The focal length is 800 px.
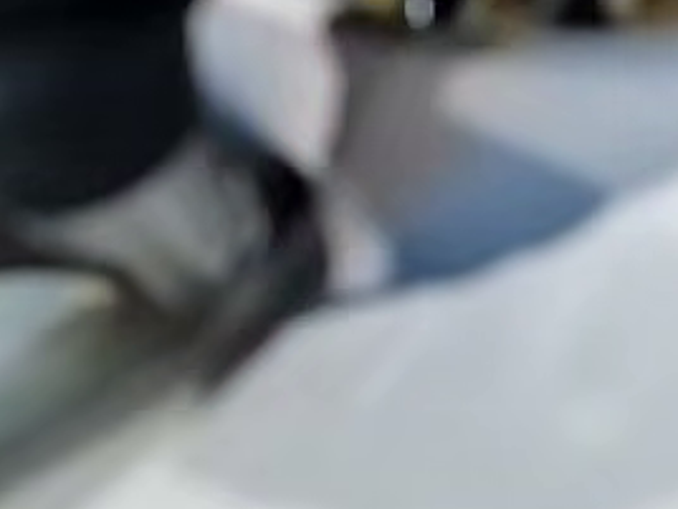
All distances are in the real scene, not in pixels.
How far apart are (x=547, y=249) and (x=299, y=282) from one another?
0.036 m

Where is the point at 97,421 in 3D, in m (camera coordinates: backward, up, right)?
(-0.115, -0.022, -0.033)

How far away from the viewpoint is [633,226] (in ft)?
0.323

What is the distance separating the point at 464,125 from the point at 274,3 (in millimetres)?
39

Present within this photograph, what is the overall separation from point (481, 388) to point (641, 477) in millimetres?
20

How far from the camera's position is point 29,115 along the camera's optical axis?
7.4 centimetres

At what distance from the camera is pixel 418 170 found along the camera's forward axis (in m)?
0.109

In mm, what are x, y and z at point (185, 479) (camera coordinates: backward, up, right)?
(-105, -28, -19)

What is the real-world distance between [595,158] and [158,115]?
0.180ft

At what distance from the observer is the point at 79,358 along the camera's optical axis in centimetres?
12.0

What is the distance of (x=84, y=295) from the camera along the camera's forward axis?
0.125 m

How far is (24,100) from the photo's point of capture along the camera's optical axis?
0.072 m

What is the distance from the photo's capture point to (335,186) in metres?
0.116

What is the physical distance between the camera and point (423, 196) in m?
0.109

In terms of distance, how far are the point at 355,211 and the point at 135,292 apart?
3.4 cm

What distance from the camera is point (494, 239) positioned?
4.15 inches

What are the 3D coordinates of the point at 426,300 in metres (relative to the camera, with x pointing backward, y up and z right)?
(-0.107, -0.006, 0.012)

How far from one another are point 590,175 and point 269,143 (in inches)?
1.88
